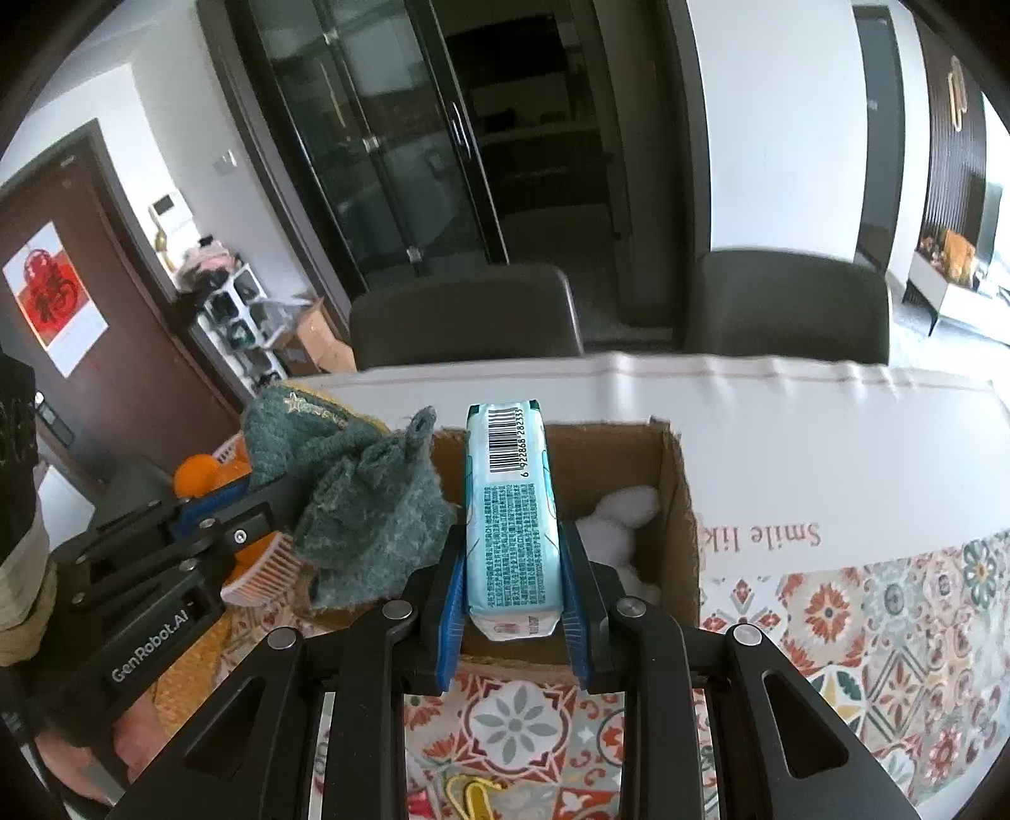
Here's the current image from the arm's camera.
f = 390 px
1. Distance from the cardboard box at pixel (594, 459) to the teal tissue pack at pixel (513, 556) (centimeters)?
about 17.4 cm
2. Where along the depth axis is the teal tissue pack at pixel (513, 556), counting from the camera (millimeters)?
about 98 mm
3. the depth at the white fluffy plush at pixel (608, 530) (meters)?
about 0.273 m
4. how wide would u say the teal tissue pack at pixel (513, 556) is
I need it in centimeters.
about 2.5 cm
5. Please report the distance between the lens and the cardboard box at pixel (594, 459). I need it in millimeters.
about 262 mm
